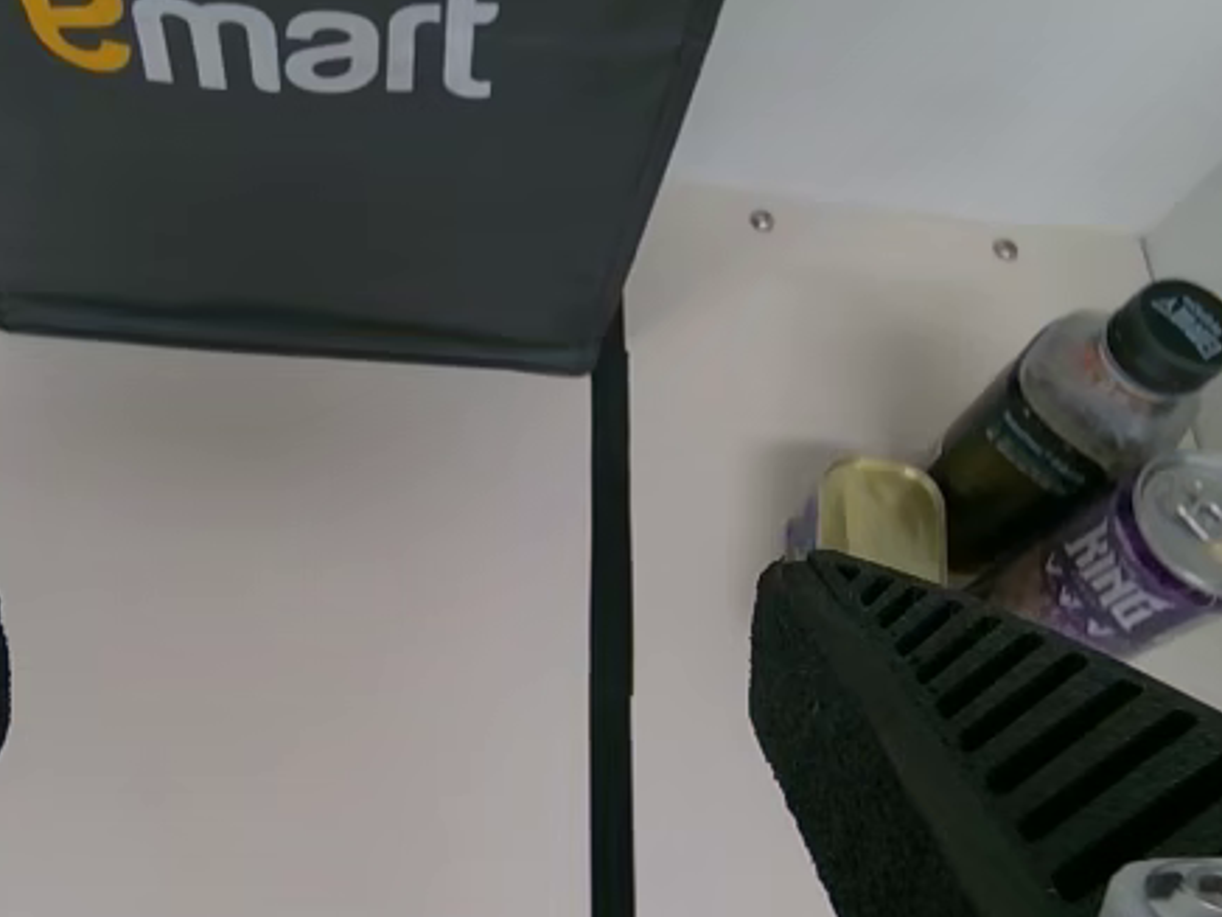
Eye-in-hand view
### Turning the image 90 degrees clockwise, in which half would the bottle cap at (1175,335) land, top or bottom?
Bottom

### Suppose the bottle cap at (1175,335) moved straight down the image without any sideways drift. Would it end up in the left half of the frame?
No

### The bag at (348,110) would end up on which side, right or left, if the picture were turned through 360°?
Left

